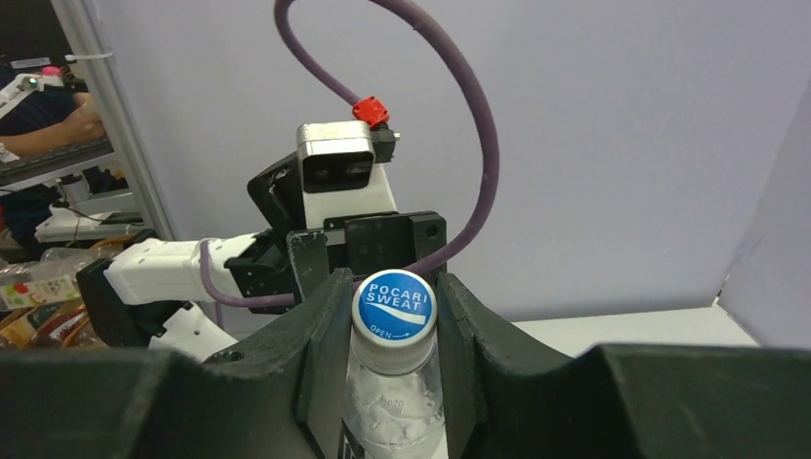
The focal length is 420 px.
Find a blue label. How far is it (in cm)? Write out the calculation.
Pixel: (395, 306)
Edges: (363, 322), (427, 290)
Span in the image = sqrt((427 - 363)**2 + (322 - 290)**2) = 72 px
Actual span ~ 2.3 cm
Depth = focal length * actual span / span in the image = 420 * 2.3 / 72 = 13.4 cm
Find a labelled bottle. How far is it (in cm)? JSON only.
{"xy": [392, 402], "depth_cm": 17.1}
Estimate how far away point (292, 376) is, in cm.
6.8
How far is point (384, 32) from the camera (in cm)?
55.5
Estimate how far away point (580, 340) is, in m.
0.77
